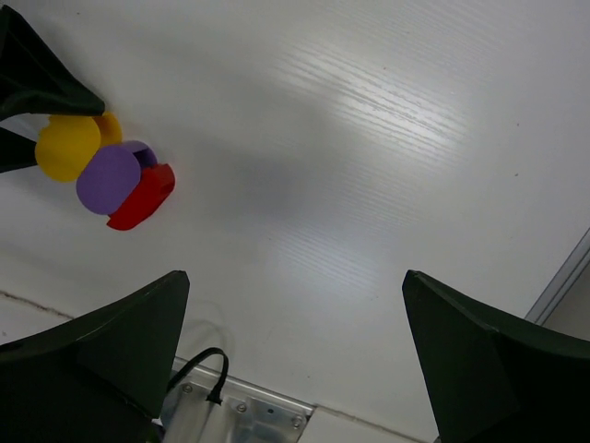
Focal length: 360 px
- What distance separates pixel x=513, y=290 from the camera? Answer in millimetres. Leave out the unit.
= 330
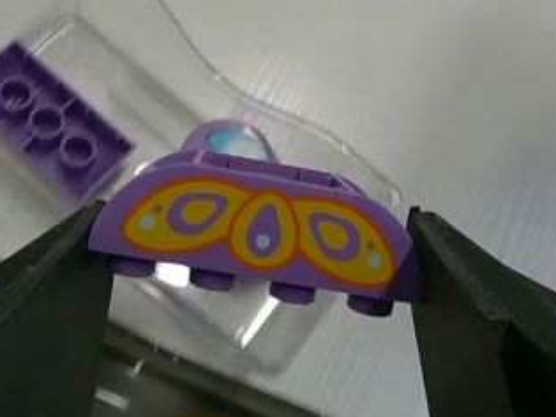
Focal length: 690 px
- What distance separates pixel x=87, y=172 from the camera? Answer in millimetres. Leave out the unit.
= 261
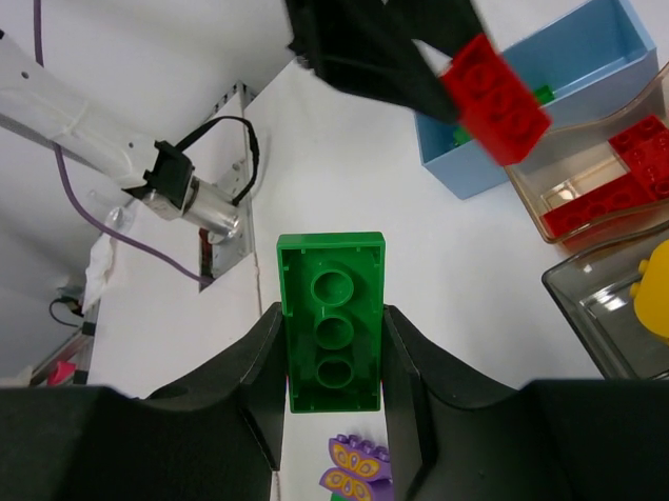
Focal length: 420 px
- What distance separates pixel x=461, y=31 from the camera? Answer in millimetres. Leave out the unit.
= 220
